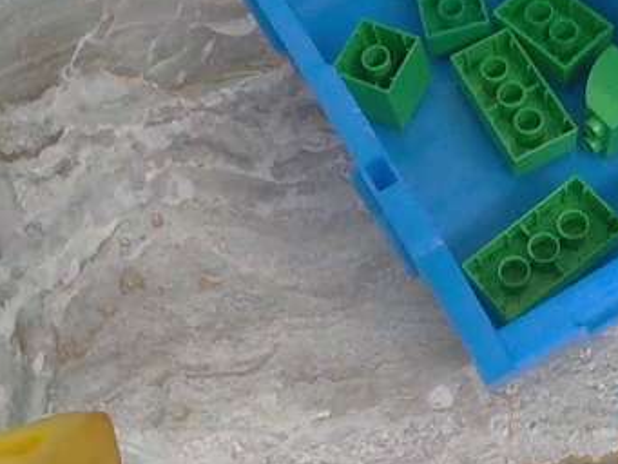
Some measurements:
Is point [258, 441] or point [428, 251] the nearer one?
A) point [428, 251]
B) point [258, 441]
Answer: A
Tell me the distance from the viewpoint to point [511, 98].
A) 71 mm
B) 153 mm
C) 721 mm
D) 333 mm
Answer: D
Who's farther from the camera here, point [11, 245] or point [276, 410]?
A) point [11, 245]
B) point [276, 410]
Answer: A
From where this photo was taken, how far away is point [236, 450]?
A) 330 mm
B) 897 mm
C) 1479 mm
D) 544 mm
Answer: A
